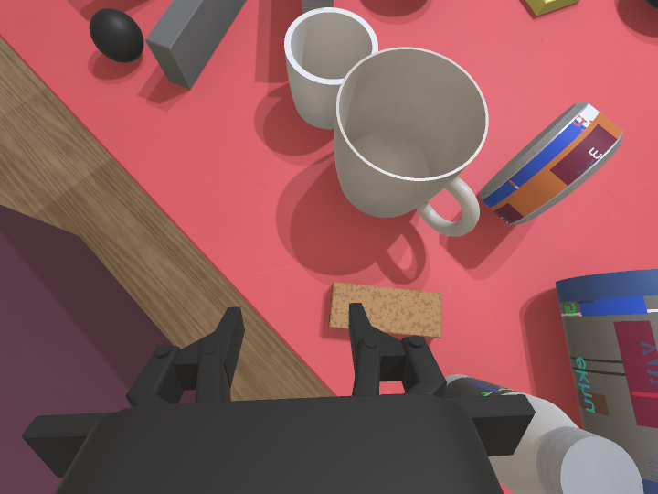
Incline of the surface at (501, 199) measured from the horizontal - 88 degrees
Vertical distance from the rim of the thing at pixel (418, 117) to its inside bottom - 8cm
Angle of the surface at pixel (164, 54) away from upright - 0 degrees
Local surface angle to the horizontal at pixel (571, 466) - 0 degrees
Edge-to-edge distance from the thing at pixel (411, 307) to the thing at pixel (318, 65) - 13cm
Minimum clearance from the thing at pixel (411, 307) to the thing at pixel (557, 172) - 7cm
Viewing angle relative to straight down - 14 degrees
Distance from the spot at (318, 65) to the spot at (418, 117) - 10cm
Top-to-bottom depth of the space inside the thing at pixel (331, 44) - 5cm
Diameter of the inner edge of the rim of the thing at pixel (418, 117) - 9cm
